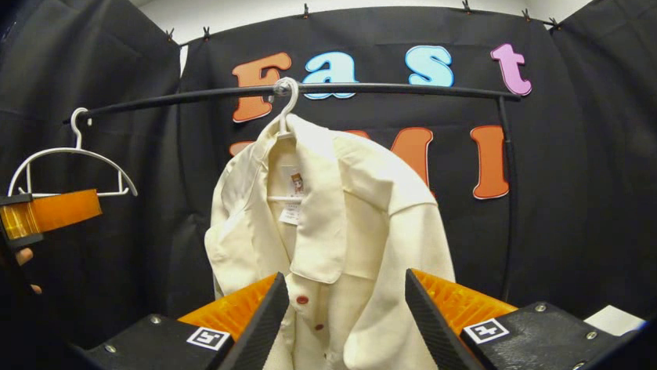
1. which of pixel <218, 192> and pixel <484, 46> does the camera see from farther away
pixel <484, 46>
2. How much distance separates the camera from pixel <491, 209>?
32.8 in
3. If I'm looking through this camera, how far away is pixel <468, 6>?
35.2 in
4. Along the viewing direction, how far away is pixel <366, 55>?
37.0 in
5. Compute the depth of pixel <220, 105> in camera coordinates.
41.3 in
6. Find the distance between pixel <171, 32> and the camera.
37.6 in
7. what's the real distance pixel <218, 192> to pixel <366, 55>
35.5 in
